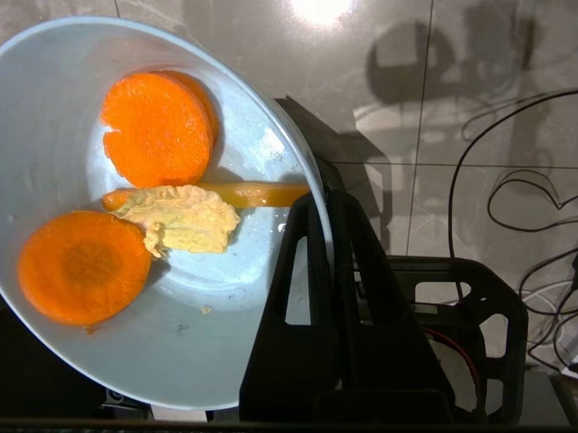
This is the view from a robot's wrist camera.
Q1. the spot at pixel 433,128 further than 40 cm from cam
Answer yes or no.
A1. Yes.

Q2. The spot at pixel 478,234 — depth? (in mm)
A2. 870

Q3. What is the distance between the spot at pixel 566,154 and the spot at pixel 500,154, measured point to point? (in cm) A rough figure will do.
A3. 12

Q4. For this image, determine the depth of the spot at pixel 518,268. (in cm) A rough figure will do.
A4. 89

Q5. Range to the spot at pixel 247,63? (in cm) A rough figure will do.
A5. 79

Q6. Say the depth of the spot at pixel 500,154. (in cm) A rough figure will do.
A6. 78

